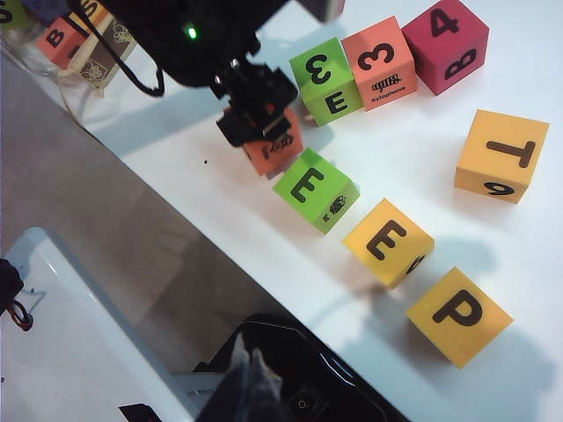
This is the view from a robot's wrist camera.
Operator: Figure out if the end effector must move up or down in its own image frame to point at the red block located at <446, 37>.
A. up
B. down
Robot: A. up
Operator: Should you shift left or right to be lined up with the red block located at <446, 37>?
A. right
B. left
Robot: A. right
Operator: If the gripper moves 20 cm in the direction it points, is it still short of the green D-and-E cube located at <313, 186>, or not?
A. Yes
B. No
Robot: A. Yes
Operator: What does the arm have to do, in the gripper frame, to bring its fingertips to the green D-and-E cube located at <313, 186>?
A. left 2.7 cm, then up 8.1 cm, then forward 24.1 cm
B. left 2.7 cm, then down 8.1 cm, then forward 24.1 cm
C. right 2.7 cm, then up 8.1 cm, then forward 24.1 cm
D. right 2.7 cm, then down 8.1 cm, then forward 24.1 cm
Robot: D. right 2.7 cm, then down 8.1 cm, then forward 24.1 cm
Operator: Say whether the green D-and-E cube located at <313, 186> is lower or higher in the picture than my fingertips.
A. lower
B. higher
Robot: B. higher
